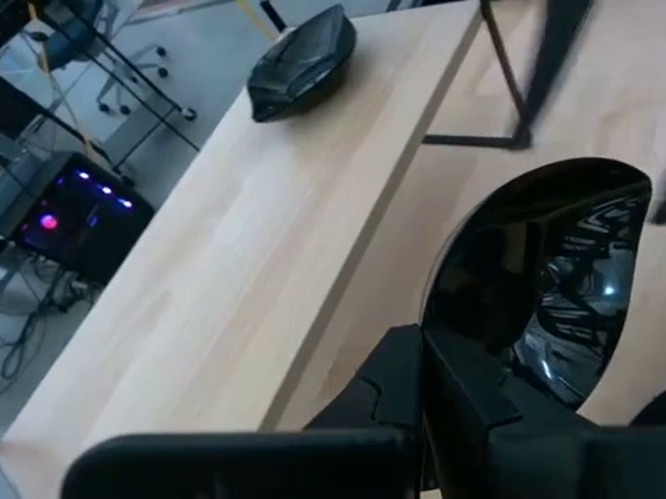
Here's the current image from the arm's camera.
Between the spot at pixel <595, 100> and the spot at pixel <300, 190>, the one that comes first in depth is the spot at pixel <300, 190>.
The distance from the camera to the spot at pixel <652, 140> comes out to 33 cm.
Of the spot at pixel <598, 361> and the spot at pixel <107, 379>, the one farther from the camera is the spot at pixel <107, 379>.
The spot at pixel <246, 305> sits 25 cm from the camera.
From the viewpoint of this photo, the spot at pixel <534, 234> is 12 cm away.
